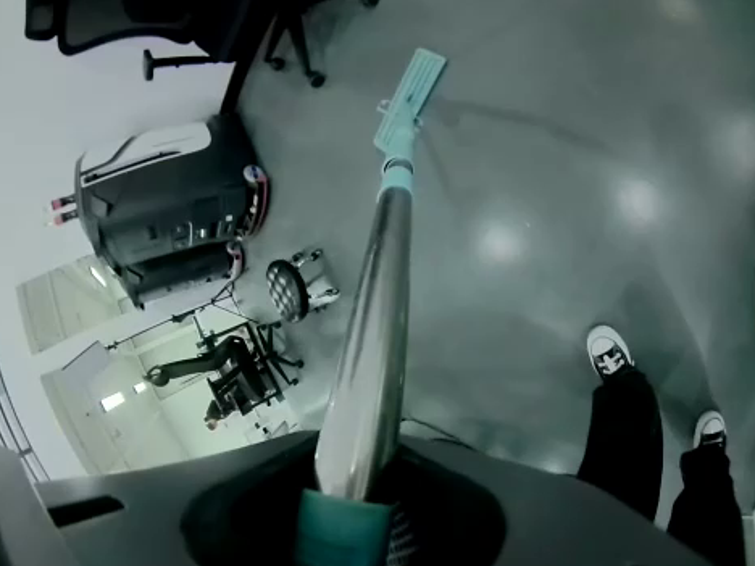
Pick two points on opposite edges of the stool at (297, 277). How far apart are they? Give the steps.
True size ≈ 25.9 cm
Edges: (290, 259), (311, 310)
Size in the image = sqrt((311 - 290)^2 + (310 - 259)^2) = 55 px
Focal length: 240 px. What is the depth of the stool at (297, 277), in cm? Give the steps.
Distance from the camera = focal length * true size / size in the image = 240 * 25.9 / 55 = 113.0 cm
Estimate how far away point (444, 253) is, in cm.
73.6
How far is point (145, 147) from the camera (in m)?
0.94
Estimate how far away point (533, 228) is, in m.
0.52
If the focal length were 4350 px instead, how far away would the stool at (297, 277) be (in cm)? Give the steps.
Distance from the camera = focal length * true size / size in the image = 4350 * 25.9 / 55 = 2048.5 cm
